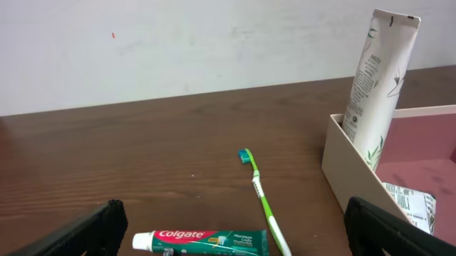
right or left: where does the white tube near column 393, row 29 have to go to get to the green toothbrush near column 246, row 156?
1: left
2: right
1
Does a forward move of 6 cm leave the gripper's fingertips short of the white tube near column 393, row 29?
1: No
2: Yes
2
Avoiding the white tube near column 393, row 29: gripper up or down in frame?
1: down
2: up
1
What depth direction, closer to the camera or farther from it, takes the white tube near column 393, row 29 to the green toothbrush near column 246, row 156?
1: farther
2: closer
1
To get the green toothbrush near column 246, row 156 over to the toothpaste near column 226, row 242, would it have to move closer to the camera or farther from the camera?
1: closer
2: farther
1
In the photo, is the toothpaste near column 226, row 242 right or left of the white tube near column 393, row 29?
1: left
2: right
1
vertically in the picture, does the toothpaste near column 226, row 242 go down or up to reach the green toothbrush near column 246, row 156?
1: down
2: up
2
